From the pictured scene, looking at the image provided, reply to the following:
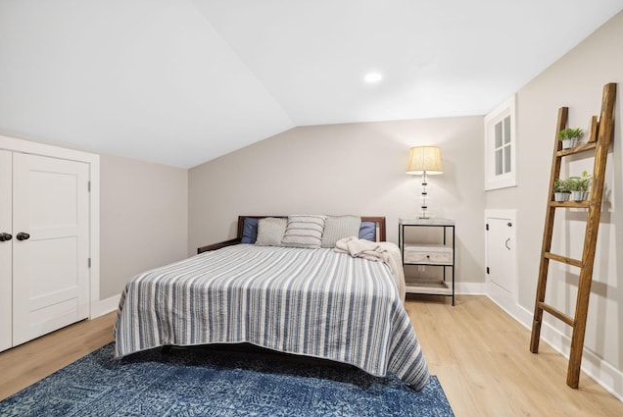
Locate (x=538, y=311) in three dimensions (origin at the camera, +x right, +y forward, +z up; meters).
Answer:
(1.66, 2.12, -0.75)

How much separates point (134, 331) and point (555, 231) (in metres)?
3.07

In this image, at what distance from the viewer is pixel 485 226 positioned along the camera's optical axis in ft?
11.6

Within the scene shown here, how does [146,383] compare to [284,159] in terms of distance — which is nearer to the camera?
[146,383]

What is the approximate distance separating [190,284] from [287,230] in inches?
70.1

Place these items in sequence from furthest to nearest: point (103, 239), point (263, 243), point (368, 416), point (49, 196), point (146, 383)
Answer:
point (263, 243), point (103, 239), point (49, 196), point (146, 383), point (368, 416)

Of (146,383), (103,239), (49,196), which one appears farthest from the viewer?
(103,239)

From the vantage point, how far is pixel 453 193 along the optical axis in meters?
3.65

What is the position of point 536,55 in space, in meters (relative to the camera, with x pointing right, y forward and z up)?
(1.68, 2.17, 1.14)

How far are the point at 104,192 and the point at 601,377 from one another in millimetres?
4174

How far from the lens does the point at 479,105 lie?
128 inches

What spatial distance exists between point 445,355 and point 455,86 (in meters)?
2.34

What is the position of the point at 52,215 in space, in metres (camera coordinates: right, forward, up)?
(-2.20, 2.47, -0.06)

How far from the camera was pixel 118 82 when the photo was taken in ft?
6.81

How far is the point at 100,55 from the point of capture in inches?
70.6

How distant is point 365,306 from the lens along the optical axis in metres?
1.66

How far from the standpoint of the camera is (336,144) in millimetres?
3945

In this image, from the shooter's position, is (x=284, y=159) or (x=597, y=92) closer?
(x=597, y=92)

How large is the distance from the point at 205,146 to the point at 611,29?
12.3 feet

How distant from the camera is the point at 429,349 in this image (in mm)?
2191

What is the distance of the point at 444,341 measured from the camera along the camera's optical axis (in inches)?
91.0

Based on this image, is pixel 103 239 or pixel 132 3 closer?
pixel 132 3

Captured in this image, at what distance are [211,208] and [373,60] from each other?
304 cm
